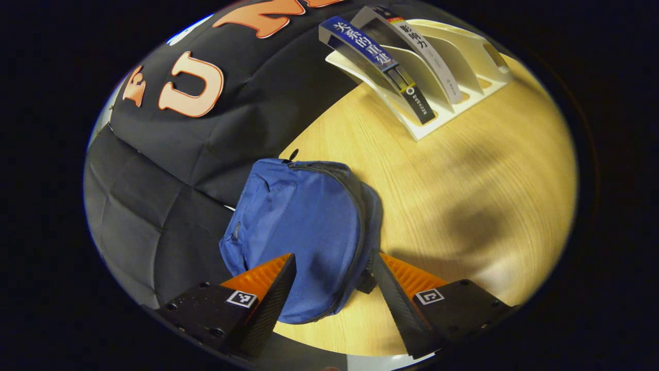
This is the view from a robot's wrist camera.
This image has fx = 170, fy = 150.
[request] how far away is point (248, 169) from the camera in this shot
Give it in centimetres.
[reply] 72.4 centimetres
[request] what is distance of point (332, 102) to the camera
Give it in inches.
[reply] 21.6 inches
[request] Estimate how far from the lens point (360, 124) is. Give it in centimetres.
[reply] 37.5 centimetres
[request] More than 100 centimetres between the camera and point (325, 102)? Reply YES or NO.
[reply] NO
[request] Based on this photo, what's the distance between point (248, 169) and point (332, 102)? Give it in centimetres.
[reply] 51.3 centimetres
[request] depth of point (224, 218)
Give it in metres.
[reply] 0.728 metres
